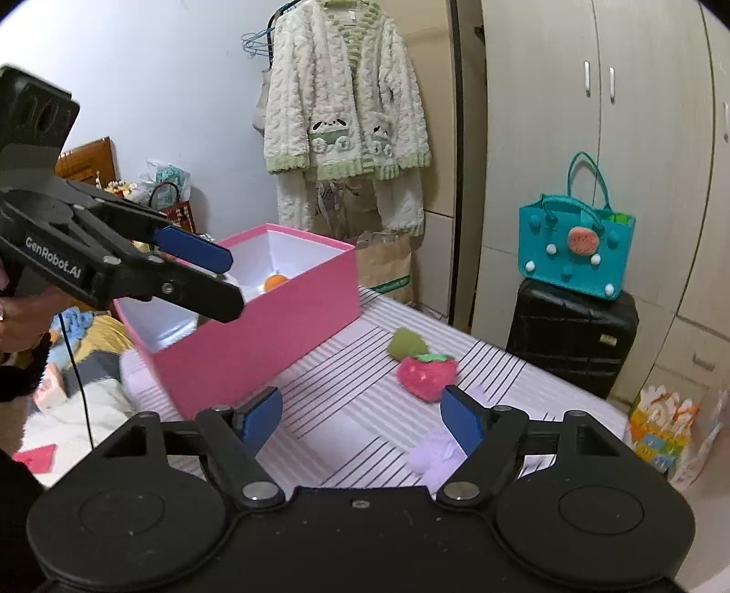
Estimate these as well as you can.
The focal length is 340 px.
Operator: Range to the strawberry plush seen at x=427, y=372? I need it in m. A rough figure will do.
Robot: 0.33 m
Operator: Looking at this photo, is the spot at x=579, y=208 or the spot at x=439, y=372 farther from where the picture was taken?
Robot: the spot at x=579, y=208
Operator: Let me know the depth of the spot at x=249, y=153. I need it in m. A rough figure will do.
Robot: 1.35 m
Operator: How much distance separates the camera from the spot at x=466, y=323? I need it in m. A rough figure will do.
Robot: 1.47 m
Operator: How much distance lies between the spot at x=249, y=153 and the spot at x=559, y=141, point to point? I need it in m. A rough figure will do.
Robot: 1.24 m
